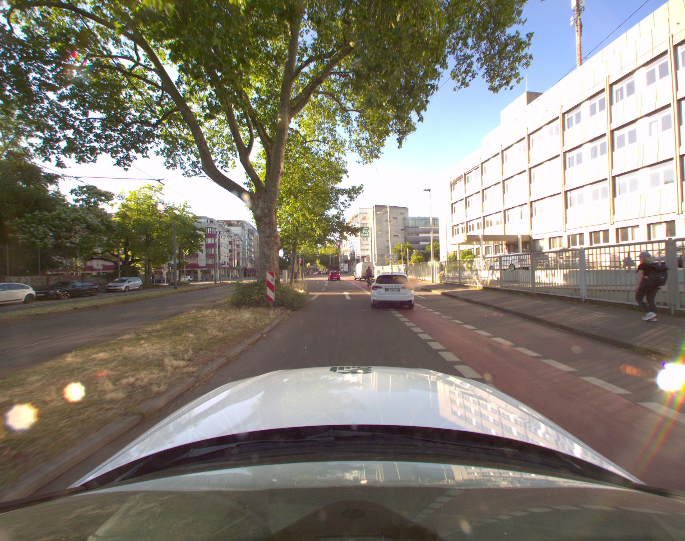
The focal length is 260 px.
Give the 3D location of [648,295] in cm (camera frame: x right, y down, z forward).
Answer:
(745, 65, 633)

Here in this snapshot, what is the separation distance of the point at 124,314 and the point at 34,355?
6.11 m

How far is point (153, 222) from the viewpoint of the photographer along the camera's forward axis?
103ft

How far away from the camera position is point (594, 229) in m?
27.9

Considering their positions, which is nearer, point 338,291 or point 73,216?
point 338,291

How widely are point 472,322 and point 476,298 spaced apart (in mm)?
5304

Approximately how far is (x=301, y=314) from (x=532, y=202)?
39359mm

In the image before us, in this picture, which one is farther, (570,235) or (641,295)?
(570,235)

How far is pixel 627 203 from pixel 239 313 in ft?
118

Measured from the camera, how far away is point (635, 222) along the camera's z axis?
24384mm

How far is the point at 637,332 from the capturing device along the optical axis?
5.54 m

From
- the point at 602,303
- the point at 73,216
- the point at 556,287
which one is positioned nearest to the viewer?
the point at 602,303

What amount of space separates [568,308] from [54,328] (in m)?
16.4

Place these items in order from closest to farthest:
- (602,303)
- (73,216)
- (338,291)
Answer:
1. (602,303)
2. (338,291)
3. (73,216)

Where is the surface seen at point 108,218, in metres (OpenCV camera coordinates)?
(-28.38, -5.91, 30.41)

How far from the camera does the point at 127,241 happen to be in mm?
37509

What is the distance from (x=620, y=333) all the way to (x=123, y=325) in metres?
13.4

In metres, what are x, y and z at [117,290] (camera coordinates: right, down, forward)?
(-23.90, 2.19, 26.61)

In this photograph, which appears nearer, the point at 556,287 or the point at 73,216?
the point at 556,287

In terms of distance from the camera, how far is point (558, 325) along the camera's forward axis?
22.1ft

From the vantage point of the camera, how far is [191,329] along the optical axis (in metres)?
6.15

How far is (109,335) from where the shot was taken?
6841 mm

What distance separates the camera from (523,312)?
8.39m
